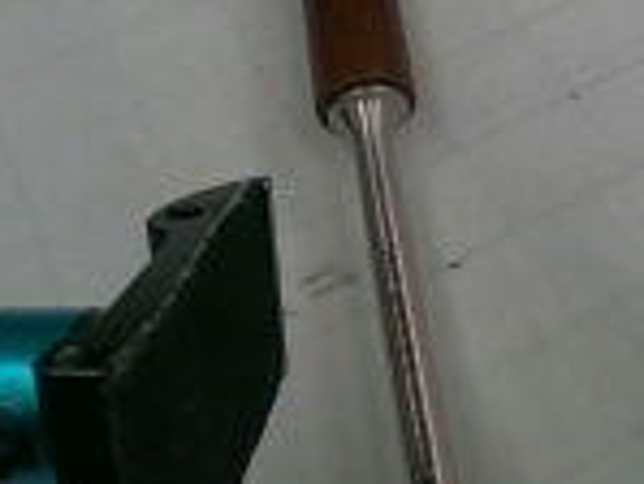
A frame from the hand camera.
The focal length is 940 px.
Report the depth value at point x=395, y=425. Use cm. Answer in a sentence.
In this image, the depth of point x=395, y=425 is roughly 14.6 centimetres.
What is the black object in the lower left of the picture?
It looks like a jaw or finger of the gripper, with worn edges.
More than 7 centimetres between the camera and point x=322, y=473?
yes
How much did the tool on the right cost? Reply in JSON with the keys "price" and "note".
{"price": null, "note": "The price can't be told from the photo."}
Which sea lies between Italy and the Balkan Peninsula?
The Adriatic Sea lies between Italy and the Balkan Peninsula.
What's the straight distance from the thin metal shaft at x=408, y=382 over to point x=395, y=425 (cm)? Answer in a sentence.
The distance from the thin metal shaft at x=408, y=382 to point x=395, y=425 is 0.7 centimetres.
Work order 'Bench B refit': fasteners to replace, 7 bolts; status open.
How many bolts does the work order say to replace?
7 bolts
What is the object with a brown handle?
A tool with a metal shaft, possibly a screwdriver
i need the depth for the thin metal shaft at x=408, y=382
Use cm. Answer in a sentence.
The z-distance from the camera to the thin metal shaft at x=408, y=382 is 14.4 centimetres.
